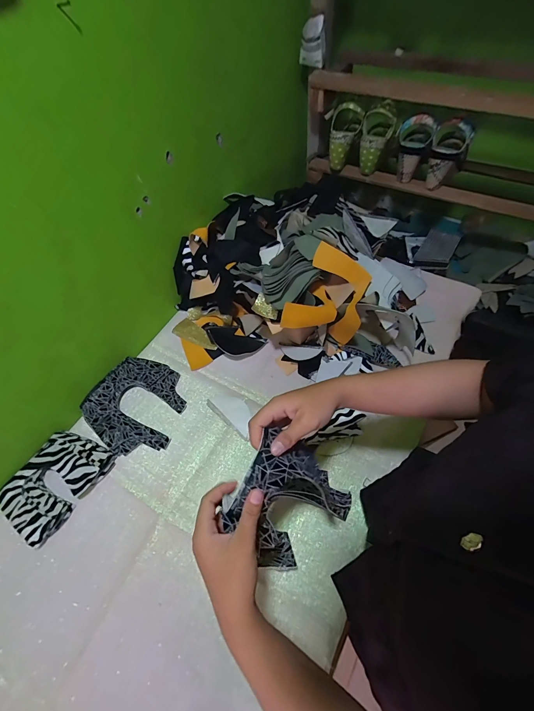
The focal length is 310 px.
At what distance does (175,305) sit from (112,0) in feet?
1.63

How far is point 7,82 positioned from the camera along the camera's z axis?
35.2cm

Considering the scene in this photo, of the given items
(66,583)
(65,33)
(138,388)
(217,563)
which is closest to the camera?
(217,563)

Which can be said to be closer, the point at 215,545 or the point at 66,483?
the point at 215,545

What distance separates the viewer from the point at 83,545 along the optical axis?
53.2 centimetres

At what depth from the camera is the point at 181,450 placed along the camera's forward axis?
1.971 feet

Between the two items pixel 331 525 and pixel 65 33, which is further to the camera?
pixel 331 525

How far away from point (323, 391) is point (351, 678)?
1.562ft

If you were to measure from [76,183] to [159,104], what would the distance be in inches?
7.97

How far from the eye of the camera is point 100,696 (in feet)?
1.42

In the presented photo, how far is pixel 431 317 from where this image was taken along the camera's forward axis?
0.73 metres

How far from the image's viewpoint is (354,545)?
0.51 m

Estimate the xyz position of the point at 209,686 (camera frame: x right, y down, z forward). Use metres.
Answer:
(-0.079, 0.452, 0.424)

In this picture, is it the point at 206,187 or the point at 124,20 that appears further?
the point at 206,187

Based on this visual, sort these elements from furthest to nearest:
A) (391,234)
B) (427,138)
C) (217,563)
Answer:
(391,234) > (427,138) > (217,563)

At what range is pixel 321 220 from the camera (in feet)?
2.17

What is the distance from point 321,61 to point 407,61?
20.9 cm

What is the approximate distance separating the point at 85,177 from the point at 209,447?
0.49 m

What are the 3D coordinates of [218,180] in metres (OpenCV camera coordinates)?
(-0.110, -0.401, 0.713)

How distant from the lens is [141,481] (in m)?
0.58

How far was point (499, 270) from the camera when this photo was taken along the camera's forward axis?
91.1 centimetres

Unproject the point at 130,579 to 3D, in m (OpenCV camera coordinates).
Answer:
(-0.222, 0.366, 0.508)

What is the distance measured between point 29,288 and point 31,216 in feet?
0.33
